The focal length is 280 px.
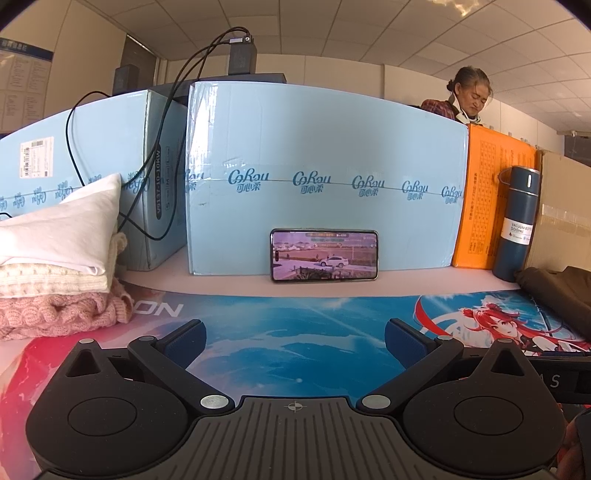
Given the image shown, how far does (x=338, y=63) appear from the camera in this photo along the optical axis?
344.0cm

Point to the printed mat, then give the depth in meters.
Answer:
[296,332], 0.257 meters

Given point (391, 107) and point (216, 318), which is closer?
point (216, 318)

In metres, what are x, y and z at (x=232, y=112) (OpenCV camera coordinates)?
(-0.090, -0.195, 0.336)

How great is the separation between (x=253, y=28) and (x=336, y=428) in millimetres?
3829

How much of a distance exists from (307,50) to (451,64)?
2129mm

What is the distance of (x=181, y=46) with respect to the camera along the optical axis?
2836mm

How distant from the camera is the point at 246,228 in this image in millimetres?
389

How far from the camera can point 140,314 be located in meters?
0.28

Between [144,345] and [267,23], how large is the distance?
3662 mm

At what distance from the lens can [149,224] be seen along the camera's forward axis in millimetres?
376

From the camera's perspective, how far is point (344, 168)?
0.39 metres

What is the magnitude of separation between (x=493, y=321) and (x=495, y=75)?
14.678ft

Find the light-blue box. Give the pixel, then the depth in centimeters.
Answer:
[325, 148], 37.3 centimeters

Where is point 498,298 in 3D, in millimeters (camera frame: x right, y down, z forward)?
(317, 70, 349)

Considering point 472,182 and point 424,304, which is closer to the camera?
point 424,304

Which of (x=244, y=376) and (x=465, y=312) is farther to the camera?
(x=465, y=312)

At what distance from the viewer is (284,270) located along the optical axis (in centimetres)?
38.7

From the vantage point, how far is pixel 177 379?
2.66 inches
